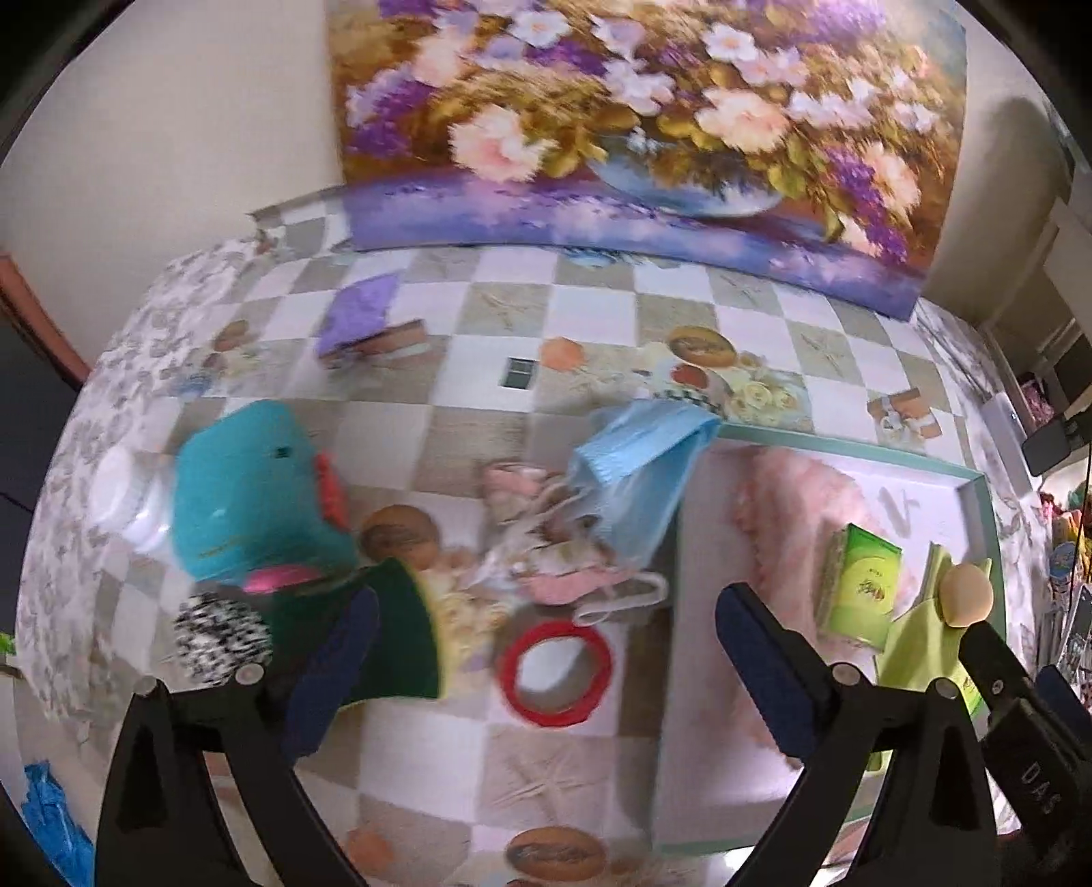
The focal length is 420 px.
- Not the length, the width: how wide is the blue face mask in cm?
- 5.0cm, roughly.
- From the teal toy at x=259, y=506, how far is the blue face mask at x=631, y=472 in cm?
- I get 16.1cm.
